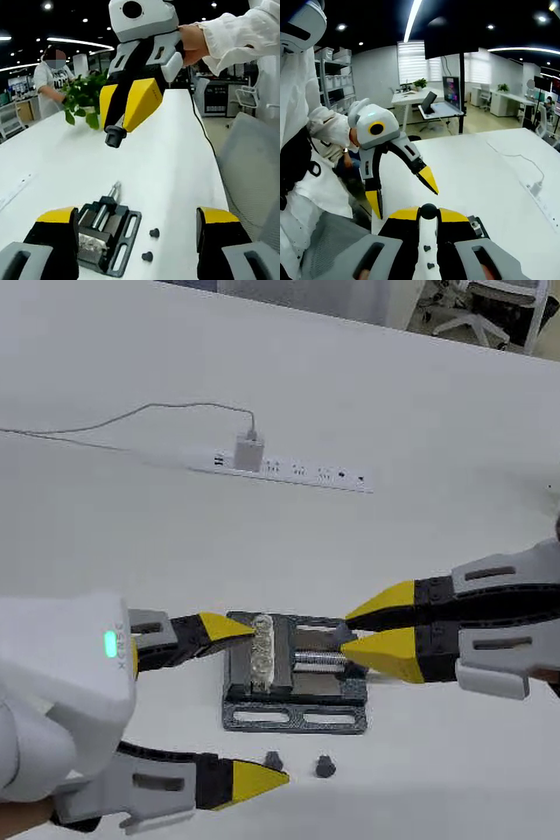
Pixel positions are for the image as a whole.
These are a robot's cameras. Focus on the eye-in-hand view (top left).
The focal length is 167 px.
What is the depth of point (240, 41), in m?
0.20
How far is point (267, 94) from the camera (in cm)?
164.2
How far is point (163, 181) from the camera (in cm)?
41.8
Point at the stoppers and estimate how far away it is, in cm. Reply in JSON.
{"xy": [154, 232], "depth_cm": 26.8}
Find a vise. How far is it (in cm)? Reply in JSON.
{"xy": [105, 230], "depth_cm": 26.5}
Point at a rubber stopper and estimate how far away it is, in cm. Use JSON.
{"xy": [113, 138], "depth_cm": 13.6}
